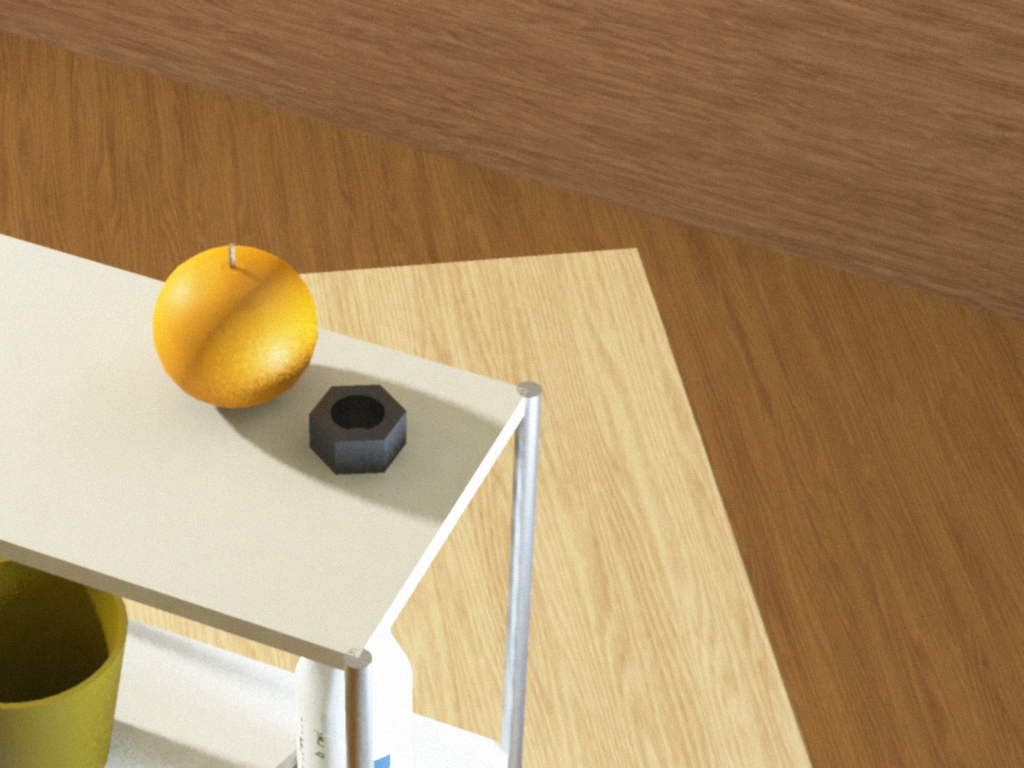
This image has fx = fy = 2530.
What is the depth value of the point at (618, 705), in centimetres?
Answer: Approximately 173.4 cm.
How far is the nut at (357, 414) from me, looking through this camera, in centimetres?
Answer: Approximately 97.0 cm.
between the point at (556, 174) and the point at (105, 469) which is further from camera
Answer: The point at (556, 174).
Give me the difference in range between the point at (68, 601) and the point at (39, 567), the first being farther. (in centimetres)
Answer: Approximately 18.7 cm.
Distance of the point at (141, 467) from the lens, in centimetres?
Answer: Approximately 95.4 cm.
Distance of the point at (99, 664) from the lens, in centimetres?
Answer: Approximately 111.4 cm.
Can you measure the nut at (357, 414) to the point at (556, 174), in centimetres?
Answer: Approximately 258.3 cm.
